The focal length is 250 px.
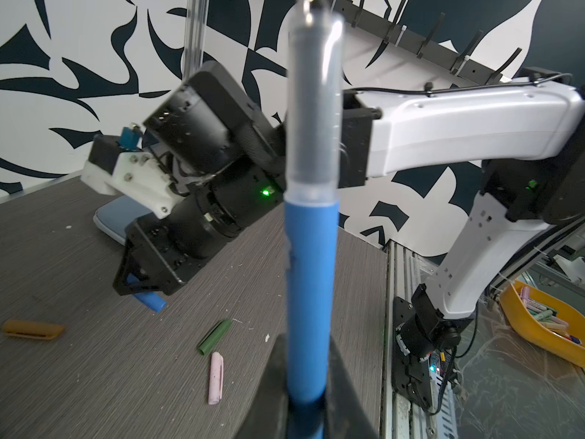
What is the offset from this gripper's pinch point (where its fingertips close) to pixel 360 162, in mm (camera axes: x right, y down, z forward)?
(51, -90, 94)

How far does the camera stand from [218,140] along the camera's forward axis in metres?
0.18

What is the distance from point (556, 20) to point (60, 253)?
0.94 m

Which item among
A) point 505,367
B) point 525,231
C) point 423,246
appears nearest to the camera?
point 525,231

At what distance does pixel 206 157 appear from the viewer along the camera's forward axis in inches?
7.04

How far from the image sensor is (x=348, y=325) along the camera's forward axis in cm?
48.4

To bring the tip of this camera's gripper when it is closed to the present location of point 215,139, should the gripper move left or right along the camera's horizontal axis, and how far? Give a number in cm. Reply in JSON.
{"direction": "left", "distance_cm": 5.8}

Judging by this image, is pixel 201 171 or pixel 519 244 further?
pixel 519 244

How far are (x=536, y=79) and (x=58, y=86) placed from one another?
2.319 ft

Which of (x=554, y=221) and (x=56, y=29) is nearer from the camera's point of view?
(x=554, y=221)

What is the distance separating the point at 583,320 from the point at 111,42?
136.2 cm

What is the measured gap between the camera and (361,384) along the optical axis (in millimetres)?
413

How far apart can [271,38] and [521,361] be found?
0.95 meters

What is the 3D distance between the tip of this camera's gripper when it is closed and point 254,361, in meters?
0.33

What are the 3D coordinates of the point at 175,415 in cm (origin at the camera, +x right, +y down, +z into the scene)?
(-14.3, 22.4, 31.4)

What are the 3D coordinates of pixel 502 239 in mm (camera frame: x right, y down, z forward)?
(259, 22, 291)

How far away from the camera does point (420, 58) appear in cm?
49.3

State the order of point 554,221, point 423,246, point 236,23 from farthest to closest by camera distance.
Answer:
point 423,246 → point 236,23 → point 554,221

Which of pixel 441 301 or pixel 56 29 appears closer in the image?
pixel 441 301

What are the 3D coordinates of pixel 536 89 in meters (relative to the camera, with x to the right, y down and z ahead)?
(0.204, -0.102, 0.191)

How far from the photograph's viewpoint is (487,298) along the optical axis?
696 mm

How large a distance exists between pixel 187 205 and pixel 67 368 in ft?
0.89

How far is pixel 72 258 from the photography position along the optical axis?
15.98 inches

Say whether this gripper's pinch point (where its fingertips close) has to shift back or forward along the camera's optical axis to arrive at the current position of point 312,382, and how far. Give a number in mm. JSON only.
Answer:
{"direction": "back", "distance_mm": 40}

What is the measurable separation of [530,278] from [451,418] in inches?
30.88

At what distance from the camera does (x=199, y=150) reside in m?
0.17

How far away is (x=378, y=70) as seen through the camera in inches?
21.83
